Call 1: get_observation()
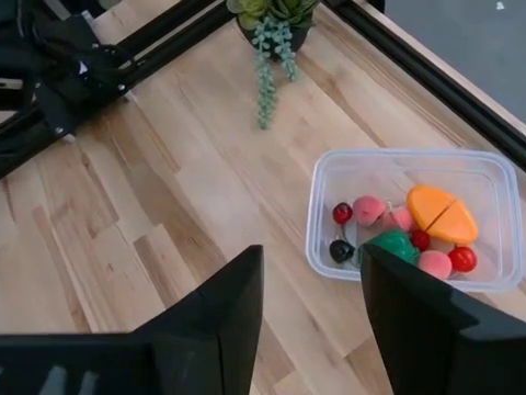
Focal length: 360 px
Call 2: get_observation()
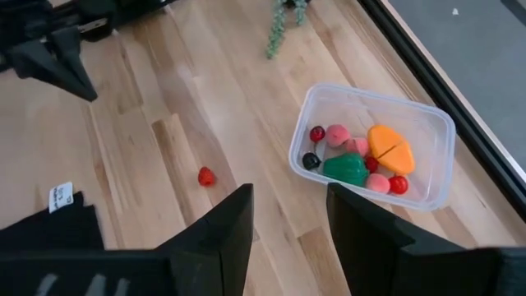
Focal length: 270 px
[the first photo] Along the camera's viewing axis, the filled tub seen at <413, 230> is 35.5 cm out.
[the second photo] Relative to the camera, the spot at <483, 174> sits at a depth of 36.5 cm.
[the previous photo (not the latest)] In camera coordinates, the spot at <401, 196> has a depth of 39.1 cm.
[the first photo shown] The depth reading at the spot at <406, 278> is 7.8 cm.
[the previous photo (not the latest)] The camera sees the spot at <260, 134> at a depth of 46.6 cm.
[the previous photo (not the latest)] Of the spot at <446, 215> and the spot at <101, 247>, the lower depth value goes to the spot at <446, 215>.
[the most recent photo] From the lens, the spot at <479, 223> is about 34.5 cm away.
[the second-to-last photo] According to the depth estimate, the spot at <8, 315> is 45.5 cm from the camera.
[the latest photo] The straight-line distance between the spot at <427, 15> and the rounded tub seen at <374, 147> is 155.1 cm.
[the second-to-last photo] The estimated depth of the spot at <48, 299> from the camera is 45.0 cm.
